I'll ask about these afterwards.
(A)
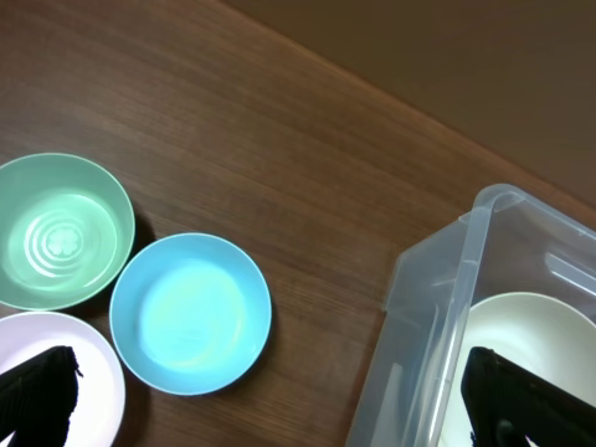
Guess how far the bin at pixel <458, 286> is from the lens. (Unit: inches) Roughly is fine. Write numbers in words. Eleven inches.
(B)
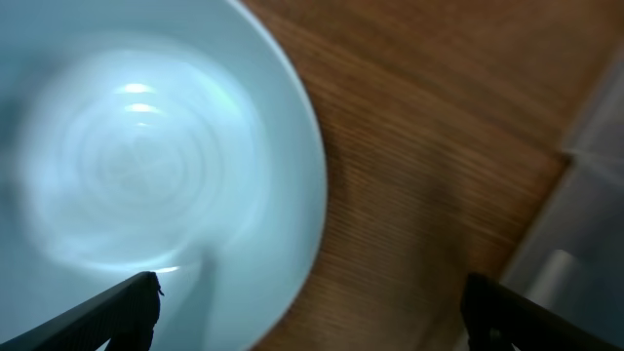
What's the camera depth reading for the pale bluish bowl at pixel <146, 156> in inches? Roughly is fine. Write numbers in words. Five inches.
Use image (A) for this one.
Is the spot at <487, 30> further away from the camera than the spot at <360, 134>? No.
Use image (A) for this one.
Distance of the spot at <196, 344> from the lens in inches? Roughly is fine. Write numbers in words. Thirteen inches.
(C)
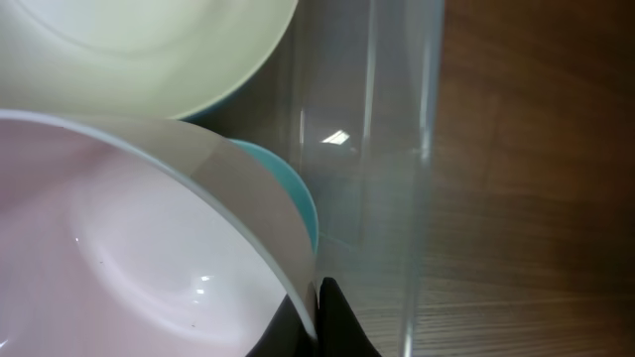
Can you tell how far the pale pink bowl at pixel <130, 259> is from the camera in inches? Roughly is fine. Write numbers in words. Five inches.
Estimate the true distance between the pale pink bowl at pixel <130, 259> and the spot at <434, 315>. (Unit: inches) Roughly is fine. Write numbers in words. Twelve inches.
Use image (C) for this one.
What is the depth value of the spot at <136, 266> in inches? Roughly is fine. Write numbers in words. Five inches.
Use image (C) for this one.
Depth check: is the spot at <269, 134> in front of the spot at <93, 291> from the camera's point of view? No.
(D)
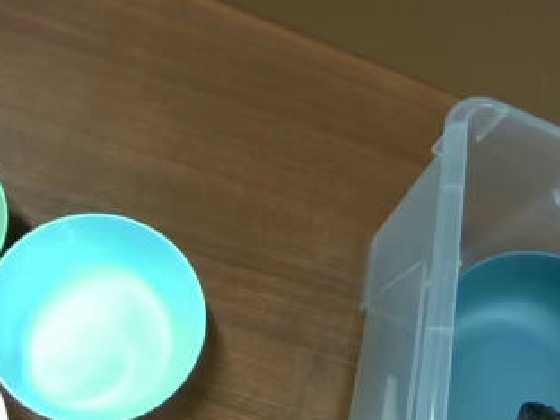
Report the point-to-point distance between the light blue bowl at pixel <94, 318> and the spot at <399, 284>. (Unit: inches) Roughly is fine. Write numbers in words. Seven inches.
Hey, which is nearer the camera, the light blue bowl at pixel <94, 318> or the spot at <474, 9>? The light blue bowl at pixel <94, 318>.
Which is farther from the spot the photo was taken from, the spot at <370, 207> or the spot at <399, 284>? The spot at <370, 207>.
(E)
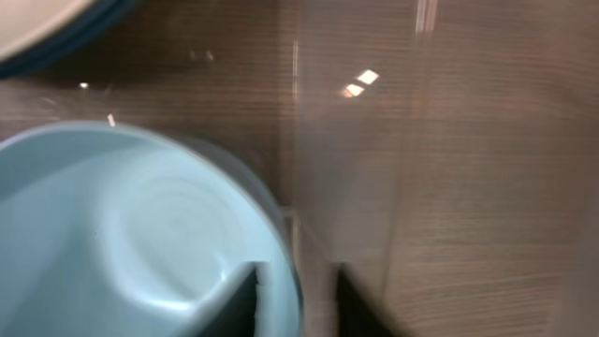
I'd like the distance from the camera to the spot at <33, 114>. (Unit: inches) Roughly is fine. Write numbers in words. Five inches.
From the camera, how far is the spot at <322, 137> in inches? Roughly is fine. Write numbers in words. Six inches.
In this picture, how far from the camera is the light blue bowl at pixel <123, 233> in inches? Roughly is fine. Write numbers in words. Six inches.
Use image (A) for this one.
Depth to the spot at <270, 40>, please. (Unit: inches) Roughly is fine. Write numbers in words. Eighteen inches.
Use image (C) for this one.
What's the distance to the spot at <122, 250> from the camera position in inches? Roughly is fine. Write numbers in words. Five inches.
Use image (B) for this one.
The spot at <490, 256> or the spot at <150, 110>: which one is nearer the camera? The spot at <150, 110>.
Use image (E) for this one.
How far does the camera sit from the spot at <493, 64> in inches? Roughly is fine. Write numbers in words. Seven inches.
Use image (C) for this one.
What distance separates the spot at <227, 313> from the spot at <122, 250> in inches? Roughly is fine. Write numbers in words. Two inches.
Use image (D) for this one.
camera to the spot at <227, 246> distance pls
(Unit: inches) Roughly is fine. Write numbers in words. Sixteen inches.
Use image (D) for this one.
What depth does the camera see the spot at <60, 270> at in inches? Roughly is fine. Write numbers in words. Fourteen inches.
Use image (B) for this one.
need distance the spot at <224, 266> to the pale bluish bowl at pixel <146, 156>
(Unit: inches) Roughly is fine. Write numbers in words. Two inches.
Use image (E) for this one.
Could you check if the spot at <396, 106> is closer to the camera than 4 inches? No.
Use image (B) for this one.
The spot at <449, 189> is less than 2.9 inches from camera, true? No.
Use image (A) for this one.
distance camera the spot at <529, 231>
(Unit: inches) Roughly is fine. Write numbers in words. Thirteen inches.
